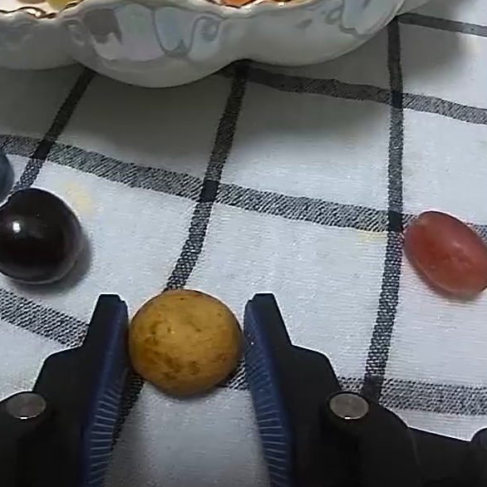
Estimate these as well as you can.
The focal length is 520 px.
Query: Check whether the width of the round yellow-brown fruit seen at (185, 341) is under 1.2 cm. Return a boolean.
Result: False
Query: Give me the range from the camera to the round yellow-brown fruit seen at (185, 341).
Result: 10.9 cm.
